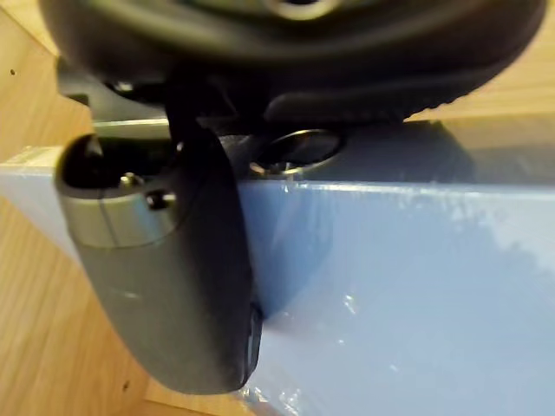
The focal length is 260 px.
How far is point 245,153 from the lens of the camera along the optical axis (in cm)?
7.2

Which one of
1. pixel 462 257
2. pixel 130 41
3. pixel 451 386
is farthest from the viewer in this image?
pixel 451 386

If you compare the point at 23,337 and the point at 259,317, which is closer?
the point at 259,317

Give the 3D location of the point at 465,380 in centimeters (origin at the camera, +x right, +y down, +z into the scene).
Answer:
(5.5, 5.1, 7.8)

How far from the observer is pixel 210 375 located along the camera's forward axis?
0.241 feet

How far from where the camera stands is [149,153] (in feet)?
0.17

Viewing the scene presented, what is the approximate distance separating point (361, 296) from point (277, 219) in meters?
0.04

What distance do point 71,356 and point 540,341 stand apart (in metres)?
0.37

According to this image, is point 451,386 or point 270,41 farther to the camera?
point 451,386

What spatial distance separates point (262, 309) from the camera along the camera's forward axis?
9.0 cm

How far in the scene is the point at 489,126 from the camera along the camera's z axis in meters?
0.06

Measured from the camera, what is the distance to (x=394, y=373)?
89 millimetres

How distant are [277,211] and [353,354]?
6.1cm

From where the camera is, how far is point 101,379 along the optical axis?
0.994 ft

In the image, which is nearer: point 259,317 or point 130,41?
point 130,41

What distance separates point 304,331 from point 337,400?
0.05m

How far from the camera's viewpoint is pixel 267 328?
9.6cm

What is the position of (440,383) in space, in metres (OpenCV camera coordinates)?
(0.051, 0.055, 0.084)

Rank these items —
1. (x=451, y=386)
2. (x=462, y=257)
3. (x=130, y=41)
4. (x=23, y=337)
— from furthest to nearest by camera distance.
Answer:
(x=23, y=337), (x=451, y=386), (x=462, y=257), (x=130, y=41)

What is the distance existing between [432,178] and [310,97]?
30 millimetres

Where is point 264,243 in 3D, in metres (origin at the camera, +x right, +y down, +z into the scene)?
(-0.005, 0.009, 0.075)

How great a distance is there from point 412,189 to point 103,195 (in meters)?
0.06

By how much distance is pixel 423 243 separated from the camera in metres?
0.06
